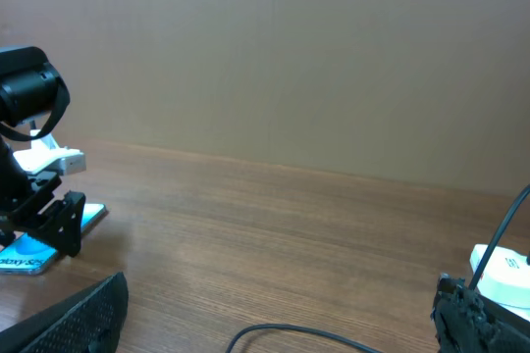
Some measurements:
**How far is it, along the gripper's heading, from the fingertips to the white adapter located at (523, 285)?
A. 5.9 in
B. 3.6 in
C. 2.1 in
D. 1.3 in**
A. 5.9 in

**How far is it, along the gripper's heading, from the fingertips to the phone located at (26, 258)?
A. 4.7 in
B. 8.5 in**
B. 8.5 in

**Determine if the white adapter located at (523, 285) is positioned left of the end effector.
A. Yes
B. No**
B. No

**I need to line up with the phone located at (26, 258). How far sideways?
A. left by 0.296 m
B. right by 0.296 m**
A. left by 0.296 m

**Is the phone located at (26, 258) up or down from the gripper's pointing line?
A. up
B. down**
B. down

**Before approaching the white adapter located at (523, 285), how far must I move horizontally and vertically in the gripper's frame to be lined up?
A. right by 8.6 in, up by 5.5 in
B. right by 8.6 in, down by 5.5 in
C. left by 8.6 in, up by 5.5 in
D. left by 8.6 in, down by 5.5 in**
B. right by 8.6 in, down by 5.5 in

